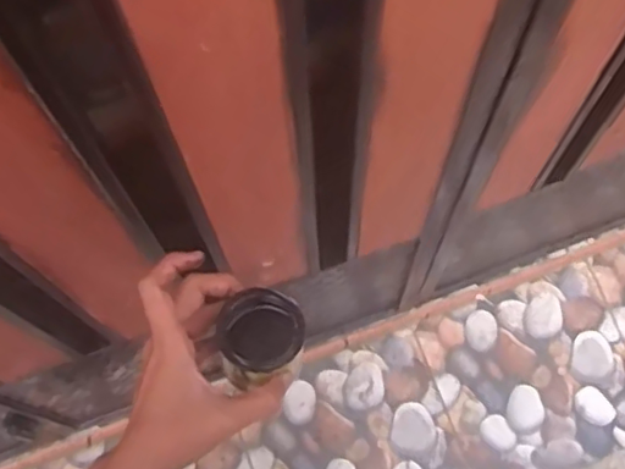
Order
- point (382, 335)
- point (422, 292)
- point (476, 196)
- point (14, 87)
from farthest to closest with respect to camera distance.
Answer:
point (382, 335)
point (422, 292)
point (476, 196)
point (14, 87)

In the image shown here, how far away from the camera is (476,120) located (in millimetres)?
738

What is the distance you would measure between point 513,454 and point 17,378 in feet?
3.231

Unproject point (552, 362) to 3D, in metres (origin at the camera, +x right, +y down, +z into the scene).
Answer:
(0.498, 0.265, 1.484)

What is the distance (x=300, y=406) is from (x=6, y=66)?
115.2cm

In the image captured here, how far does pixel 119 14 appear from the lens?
422mm

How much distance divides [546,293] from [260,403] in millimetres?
1207

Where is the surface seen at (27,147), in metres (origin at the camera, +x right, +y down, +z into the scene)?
(-0.207, -0.063, 0.519)

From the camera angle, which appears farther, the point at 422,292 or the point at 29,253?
the point at 422,292

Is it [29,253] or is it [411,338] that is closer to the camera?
[29,253]

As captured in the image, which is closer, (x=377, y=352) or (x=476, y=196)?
(x=476, y=196)

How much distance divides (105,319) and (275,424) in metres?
0.705

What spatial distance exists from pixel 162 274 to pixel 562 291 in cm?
126.5

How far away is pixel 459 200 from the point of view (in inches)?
37.30

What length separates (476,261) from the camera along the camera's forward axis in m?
1.361

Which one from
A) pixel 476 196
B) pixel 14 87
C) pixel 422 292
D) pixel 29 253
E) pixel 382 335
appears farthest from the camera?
pixel 382 335

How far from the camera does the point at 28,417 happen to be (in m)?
1.154

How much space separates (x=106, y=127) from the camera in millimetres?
793

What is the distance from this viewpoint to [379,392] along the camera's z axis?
4.836 ft

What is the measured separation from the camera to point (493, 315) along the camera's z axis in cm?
150.7

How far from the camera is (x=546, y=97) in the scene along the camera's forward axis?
0.753 metres

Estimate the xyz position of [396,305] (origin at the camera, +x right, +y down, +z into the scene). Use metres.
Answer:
(0.161, 0.137, 1.375)

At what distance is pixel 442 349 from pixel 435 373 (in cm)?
5.0
